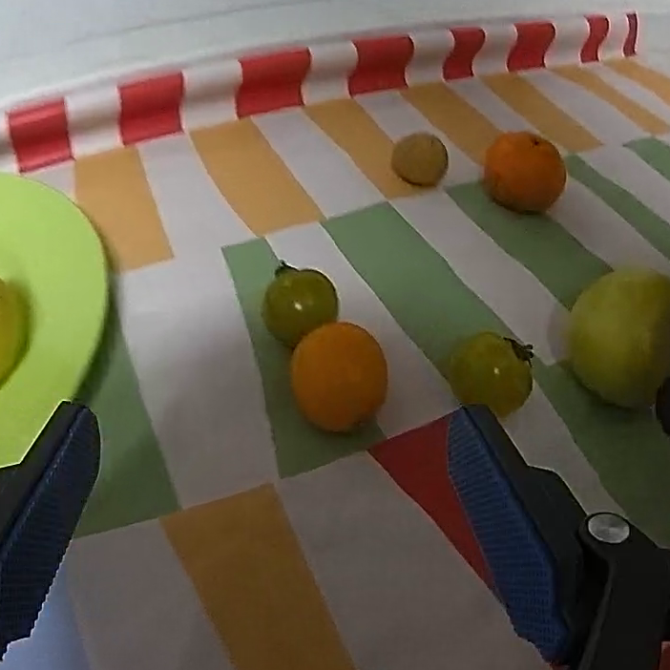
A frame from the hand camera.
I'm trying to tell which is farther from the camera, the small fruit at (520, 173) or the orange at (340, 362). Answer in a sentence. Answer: Of the pair the small fruit at (520, 173) and the orange at (340, 362), the one farther out is the small fruit.
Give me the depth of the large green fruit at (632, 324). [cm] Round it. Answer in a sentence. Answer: The large green fruit at (632, 324) lies at roughly 16 cm from the camera.
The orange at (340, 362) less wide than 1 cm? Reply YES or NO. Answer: NO
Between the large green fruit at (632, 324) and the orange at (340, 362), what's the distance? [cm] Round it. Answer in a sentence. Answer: In the real scene, the large green fruit at (632, 324) and the orange at (340, 362) are separated by 10 cm, point to point.
